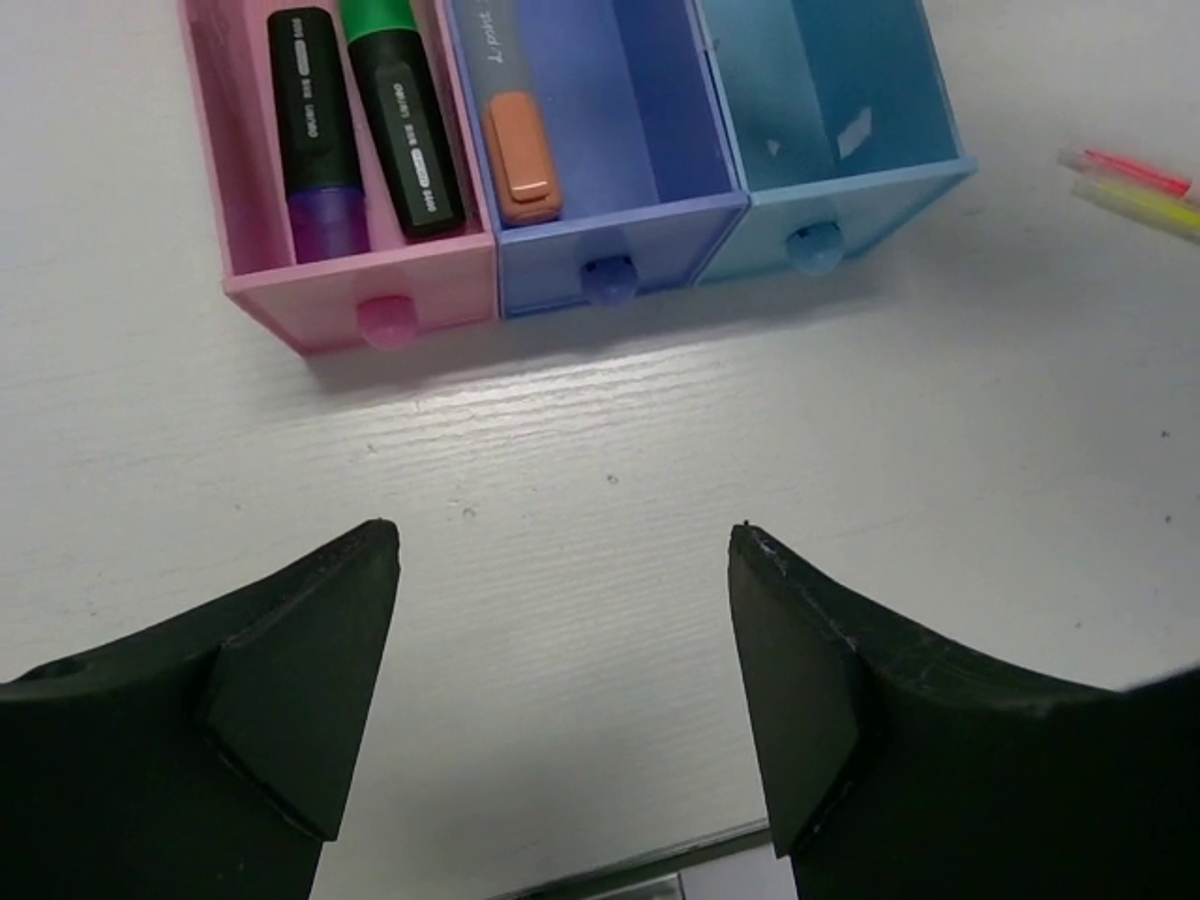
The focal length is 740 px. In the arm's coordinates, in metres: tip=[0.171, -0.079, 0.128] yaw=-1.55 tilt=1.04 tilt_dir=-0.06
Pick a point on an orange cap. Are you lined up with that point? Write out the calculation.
Orange cap: pixel (516, 122)
Spot straight below the gripper: (528, 551)
Error right in the picture ≈ -0.007 m
Error up in the picture ≈ 0.152 m
Picture right, in the arm's axes = (cos(yaw), sin(yaw)) = (cos(-1.55), sin(-1.55)) = (0.021, -1.000)
Picture up, in the arm's axes = (-sin(yaw), cos(yaw)) = (1.000, 0.021)
Move = error right * picture right + error up * picture up = -0.007 * (0.021, -1.000) + 0.152 * (1.000, 0.021) = (0.152, 0.010) m
New position = tip + move = (0.171, -0.079) + (0.152, 0.010) = (0.323, -0.069) m
Length of the move = sqrt(0.152^2 + 0.010^2) = 0.152 m
Lined up (within 0.02 m)? 0.152 >= 0.02, so no
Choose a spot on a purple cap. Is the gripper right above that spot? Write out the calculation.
Purple cap: pixel (330, 224)
Spot straight below the gripper: (528, 551)
Error right in the picture ≈ -0.071 m
Error up in the picture ≈ 0.111 m
Picture right, in the arm's axes = (cos(yaw), sin(yaw)) = (cos(-1.55), sin(-1.55)) = (0.021, -1.000)
Picture up, in the arm's axes = (-sin(yaw), cos(yaw)) = (1.000, 0.021)
Move = error right * picture right + error up * picture up = -0.071 * (0.021, -1.000) + 0.111 * (1.000, 0.021) = (0.110, 0.073) m
New position = tip + move = (0.171, -0.079) + (0.110, 0.073) = (0.281, -0.006) m
Length of the move = sqrt(0.110^2 + 0.073^2) = 0.132 m
Lined up (within 0.02 m)? 0.132 >= 0.02, so no
